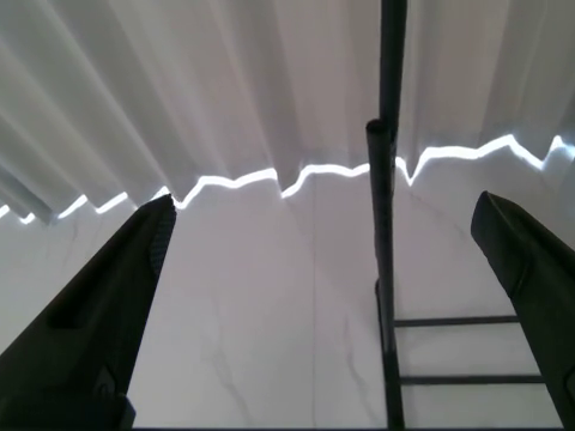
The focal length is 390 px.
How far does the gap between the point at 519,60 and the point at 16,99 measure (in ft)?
4.41

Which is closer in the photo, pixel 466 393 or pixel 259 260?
pixel 466 393

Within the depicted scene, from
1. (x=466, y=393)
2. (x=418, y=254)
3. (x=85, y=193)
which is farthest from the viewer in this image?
(x=85, y=193)

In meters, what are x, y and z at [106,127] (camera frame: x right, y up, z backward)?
(-0.543, 0.262, -1.155)

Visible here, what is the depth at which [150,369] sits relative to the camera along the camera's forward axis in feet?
3.31

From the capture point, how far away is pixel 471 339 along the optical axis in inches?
36.22

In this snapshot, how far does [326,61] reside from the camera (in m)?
1.00

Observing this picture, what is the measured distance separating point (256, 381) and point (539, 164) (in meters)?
1.03

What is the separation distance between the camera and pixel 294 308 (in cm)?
104.4

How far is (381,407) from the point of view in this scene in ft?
2.85

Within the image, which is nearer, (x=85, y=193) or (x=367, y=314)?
(x=367, y=314)

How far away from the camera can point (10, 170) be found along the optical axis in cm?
125.6

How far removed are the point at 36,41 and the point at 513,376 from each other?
138.1 centimetres

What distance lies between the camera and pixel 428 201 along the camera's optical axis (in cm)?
116.1

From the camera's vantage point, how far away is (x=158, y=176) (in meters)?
1.31

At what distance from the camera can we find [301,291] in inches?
42.04

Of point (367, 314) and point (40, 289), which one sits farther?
point (40, 289)

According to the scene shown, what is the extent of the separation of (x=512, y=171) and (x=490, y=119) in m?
0.18

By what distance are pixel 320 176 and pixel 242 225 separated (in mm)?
306

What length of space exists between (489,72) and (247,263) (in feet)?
2.75

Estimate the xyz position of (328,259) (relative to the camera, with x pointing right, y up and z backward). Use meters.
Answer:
(0.115, -0.126, -1.114)

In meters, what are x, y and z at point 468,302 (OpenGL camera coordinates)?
(0.456, -0.220, -0.972)

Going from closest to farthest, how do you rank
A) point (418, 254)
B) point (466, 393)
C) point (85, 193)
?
point (466, 393)
point (418, 254)
point (85, 193)
